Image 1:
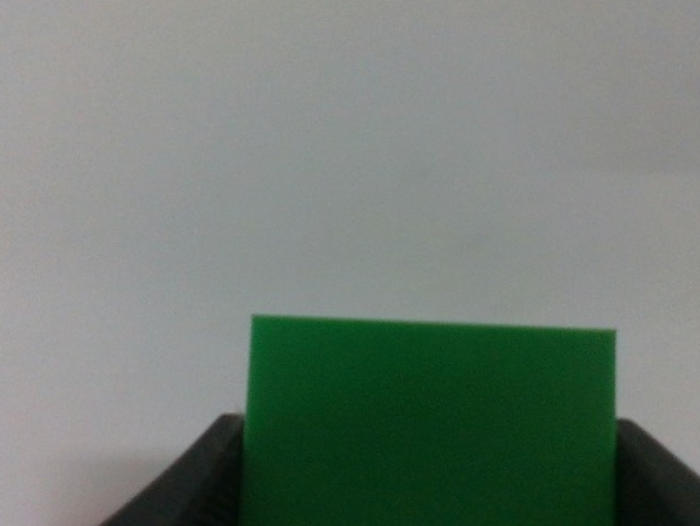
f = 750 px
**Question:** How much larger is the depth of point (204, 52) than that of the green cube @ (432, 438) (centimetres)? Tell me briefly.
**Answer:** Close to 25.2 cm.

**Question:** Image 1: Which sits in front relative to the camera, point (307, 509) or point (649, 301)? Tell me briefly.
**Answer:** Point (307, 509), I think.

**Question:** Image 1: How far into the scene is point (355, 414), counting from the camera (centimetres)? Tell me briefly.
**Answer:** 10.0 cm.

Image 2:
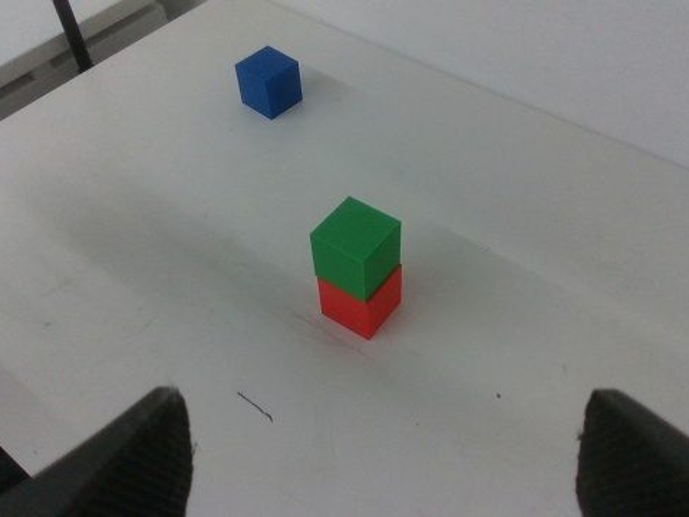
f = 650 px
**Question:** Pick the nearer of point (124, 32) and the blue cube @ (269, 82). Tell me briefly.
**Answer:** The blue cube @ (269, 82).

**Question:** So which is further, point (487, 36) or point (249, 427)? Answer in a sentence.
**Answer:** I'd go with point (487, 36).

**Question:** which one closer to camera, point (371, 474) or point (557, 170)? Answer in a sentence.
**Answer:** It looks like point (371, 474) is nearer.

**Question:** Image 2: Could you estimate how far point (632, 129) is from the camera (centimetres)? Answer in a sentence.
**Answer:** It's 68.4 cm away.

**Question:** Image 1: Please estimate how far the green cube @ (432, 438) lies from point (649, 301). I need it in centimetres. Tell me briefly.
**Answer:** Estimated: 24.0 cm.

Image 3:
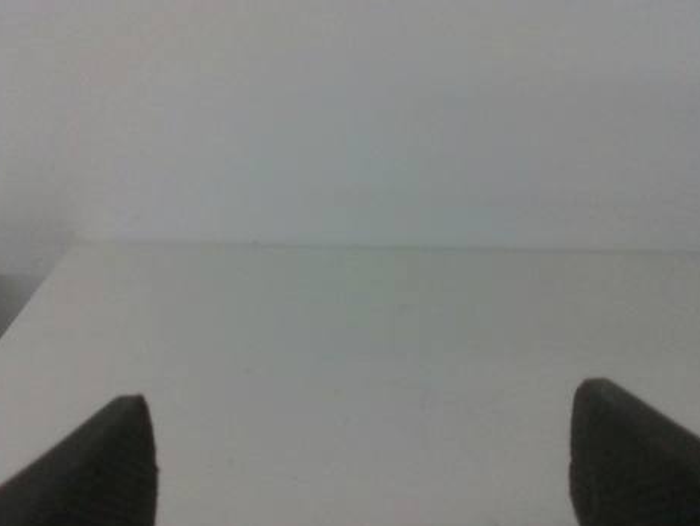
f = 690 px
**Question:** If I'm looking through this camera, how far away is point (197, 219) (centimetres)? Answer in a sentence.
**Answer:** That's 65.3 cm.

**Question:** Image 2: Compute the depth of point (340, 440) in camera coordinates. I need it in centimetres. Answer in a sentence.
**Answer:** It's about 48.7 cm away.

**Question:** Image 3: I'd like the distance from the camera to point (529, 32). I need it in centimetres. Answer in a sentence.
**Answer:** Its depth is about 58.8 cm.

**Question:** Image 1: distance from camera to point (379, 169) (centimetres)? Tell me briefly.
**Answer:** Estimated at 33.2 cm.

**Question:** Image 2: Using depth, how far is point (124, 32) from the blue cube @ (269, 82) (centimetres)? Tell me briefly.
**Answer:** Around 39.2 cm, point to point.

